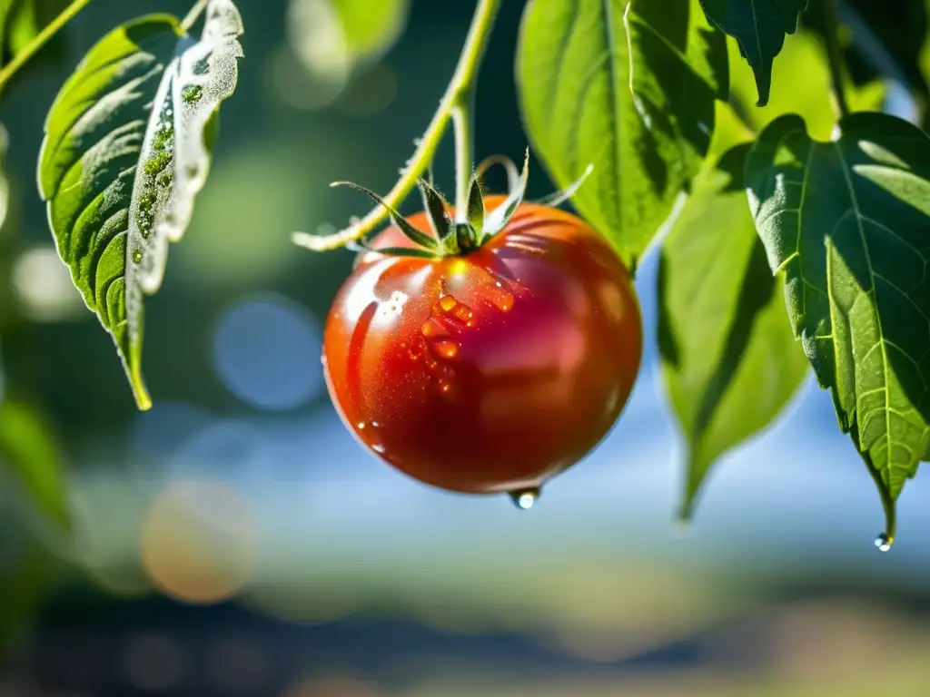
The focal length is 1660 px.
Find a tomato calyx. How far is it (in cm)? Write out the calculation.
Position in the image: (462, 222)
Endpoints: (347, 244), (592, 168)
Span in the image = √((592 − 347)² + (244 − 168)²) = 257 px
Actual span ≈ 5.2 cm
Distance = focal length × actual span / span in the image = 1660 × 5.2 / 257 = 33.6 cm
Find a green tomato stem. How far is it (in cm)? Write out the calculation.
Position in the image: (463, 156)
Endpoints: (462, 222), (463, 100)
Span in the image = √((463 − 462)² + (222 − 100)²) = 122 px
Actual span ≈ 2.5 cm
Distance = focal length × actual span / span in the image = 1660 × 2.5 / 122 = 34.0 cm
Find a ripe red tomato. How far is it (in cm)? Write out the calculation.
Position in the image: (488, 352)
Endpoints: (331, 394), (638, 310)
Span in the image = √((638 − 331)² + (394 − 310)²) = 318 px
Actual span ≈ 6.3 cm
Distance = focal length × actual span / span in the image = 1660 × 6.3 / 318 = 32.9 cm
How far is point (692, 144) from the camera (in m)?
0.319
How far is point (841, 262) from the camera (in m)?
0.292
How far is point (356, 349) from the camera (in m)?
0.328
